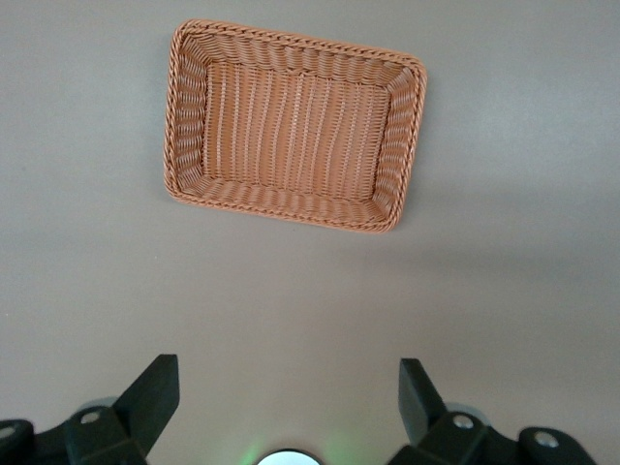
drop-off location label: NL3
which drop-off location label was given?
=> the drop-off location label is NL3.
I'd like the distance from the camera to point (546, 111). Use meters. Round it. Answer in JSON.
=> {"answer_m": 0.56}
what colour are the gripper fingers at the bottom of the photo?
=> black
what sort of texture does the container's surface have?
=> a woven, wicker-like texture
What's the z-distance of the empty brown wicker basket located at (292, 126) from the camera (meters)? Round it. Answer in JSON.
=> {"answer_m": 0.57}
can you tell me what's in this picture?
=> an empty brown wicker basket sits on a plain grey surface, with two black gripper fingers showing at the bottom edge.
Depth to point (179, 269), please. Use meters. Round it. Answer in JSON.
=> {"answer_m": 0.63}
